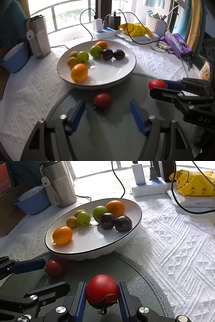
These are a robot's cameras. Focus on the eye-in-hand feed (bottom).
In reality, the round red tomato at pixel (x=102, y=290) is 31 millimeters wide.
